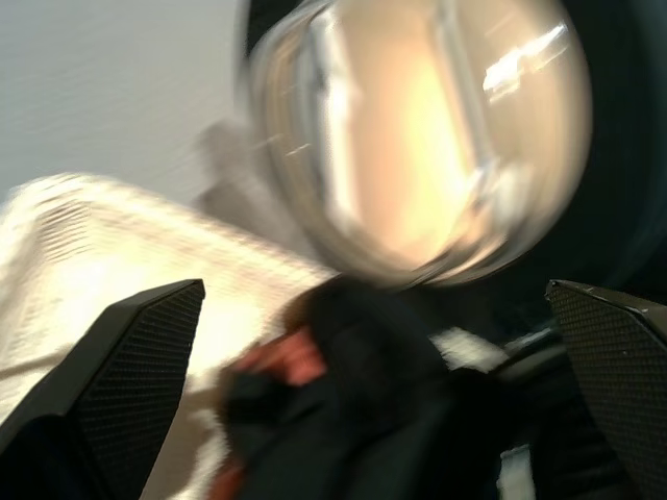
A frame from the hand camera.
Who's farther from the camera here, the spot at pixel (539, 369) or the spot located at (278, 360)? the spot at pixel (539, 369)
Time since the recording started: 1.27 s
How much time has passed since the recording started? 1.27 seconds
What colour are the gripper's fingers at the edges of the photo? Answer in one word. Black
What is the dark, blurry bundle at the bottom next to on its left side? A pale, textured basket-like container.
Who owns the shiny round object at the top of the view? The photo can't tell me who owns it.
